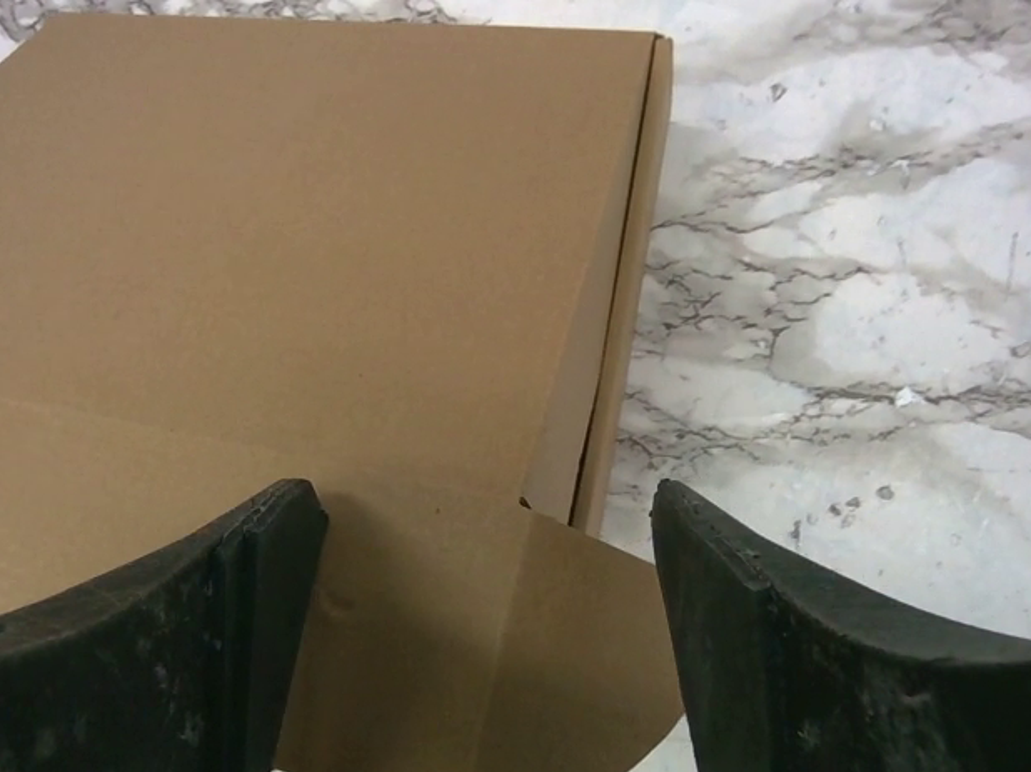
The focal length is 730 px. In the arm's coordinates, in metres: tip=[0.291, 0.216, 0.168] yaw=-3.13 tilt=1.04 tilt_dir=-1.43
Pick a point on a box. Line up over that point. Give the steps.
Box: at (241, 259)
Where the gripper would land: (483, 496)
Gap right in the image ≈ -0.074 m
Gap up in the image ≈ 0.066 m
Image right, in the arm's axes = (cos(yaw), sin(yaw)) = (cos(-3.13), sin(-3.13)) = (-1.000, -0.012)
Image up, in the arm's axes = (-sin(yaw), cos(yaw)) = (0.012, -1.000)
Move = gap right × image right + gap up × image up = -0.074 × (-1.000, -0.012) + 0.066 × (0.012, -1.000) = (0.075, -0.065) m
New position = tip + move = (0.291, 0.216) + (0.075, -0.065) = (0.366, 0.151) m
Length of the move = √(0.075² + (-0.065)²) = 0.099 m
Lined up to begin with (within 0.02 m)? 0.099 ≥ 0.02, so no
